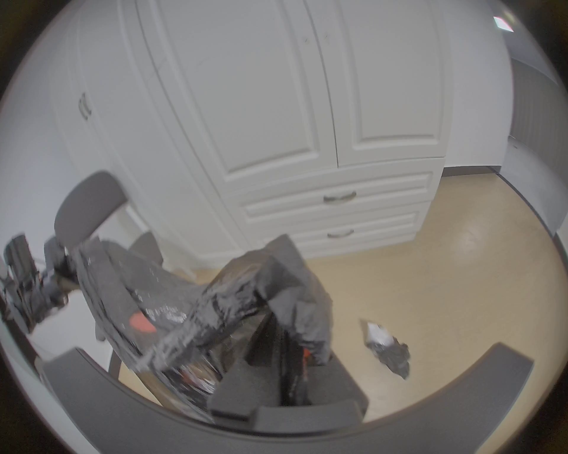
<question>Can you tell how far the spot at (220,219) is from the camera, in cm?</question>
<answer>58.7</answer>
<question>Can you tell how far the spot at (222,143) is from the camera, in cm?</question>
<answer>38.2</answer>
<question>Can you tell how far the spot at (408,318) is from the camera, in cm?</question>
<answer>42.9</answer>
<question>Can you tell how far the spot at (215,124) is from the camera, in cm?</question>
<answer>34.1</answer>
